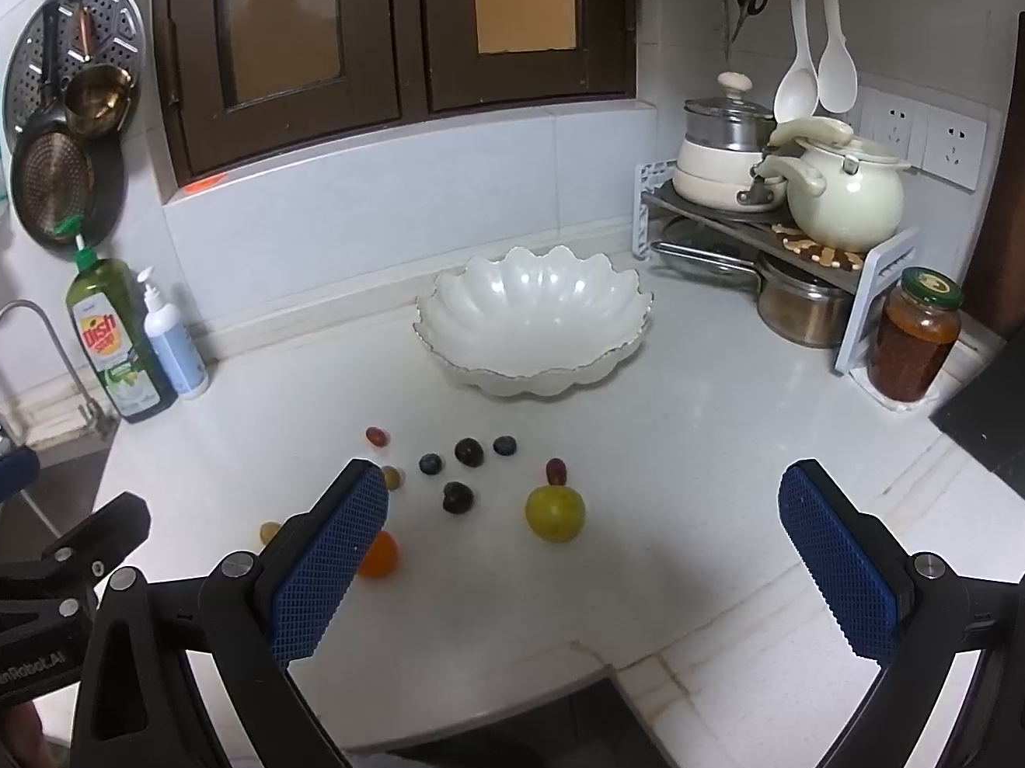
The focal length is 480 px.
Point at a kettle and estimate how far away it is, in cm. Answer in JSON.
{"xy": [845, 194], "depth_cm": 47.7}
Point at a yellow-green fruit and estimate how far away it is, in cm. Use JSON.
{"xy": [554, 510], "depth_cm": 34.8}
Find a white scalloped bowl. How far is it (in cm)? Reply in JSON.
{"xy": [535, 322], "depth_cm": 62.9}
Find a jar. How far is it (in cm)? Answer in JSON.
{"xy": [915, 334], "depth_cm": 43.1}
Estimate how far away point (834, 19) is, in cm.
44.1
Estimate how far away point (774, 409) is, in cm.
49.0
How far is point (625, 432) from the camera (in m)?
0.47
